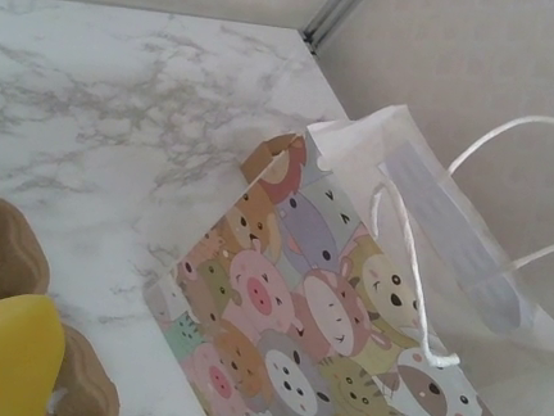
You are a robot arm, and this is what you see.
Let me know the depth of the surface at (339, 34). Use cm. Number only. 88.8
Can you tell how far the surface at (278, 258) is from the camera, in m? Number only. 0.321
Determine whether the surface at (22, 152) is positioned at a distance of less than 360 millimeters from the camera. no
